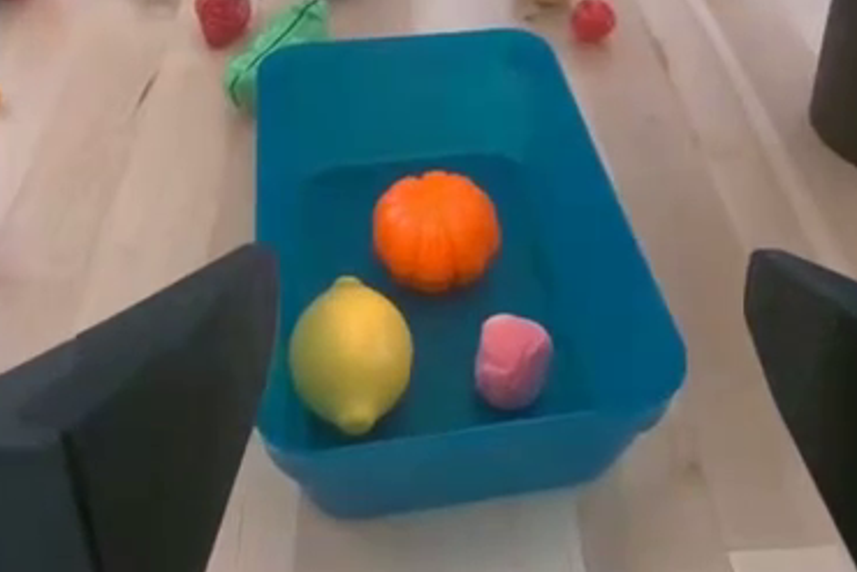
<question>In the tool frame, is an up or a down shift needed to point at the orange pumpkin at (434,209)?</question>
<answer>It's down.</answer>
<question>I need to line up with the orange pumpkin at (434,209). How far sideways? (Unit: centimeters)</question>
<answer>Around 1.4 cm to the left.</answer>
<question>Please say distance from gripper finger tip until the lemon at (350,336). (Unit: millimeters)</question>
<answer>154 mm in a straight line.</answer>
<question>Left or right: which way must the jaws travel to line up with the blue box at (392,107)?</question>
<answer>Left.</answer>
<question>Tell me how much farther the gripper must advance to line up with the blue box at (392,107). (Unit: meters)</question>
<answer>That'd be 0.247 m.</answer>
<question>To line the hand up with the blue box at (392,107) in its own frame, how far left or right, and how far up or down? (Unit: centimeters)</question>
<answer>It's 3.4 cm to the left and 3.9 cm down.</answer>
